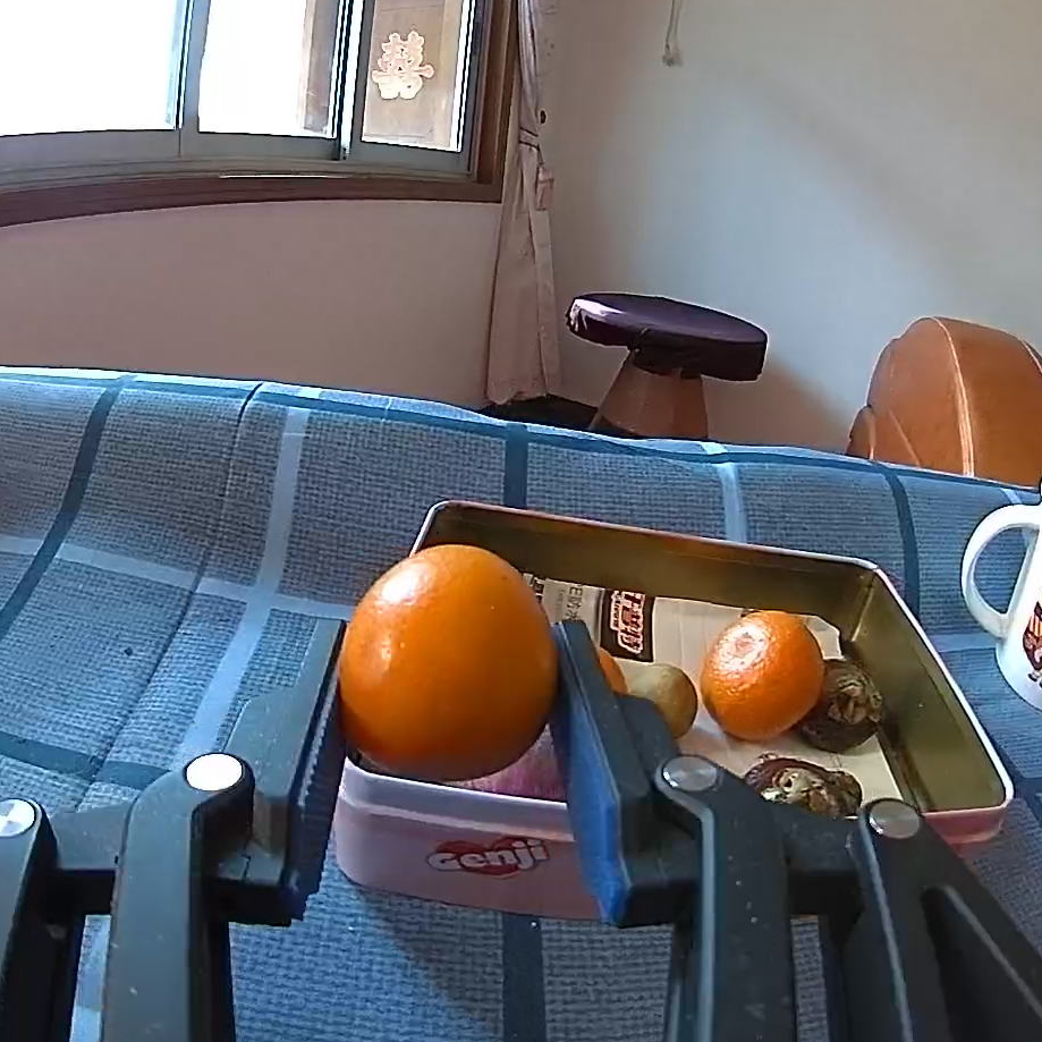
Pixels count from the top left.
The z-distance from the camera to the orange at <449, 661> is 95 mm.
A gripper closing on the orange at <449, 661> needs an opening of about 32 mm.
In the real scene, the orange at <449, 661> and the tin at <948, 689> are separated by 203 mm, point to point.
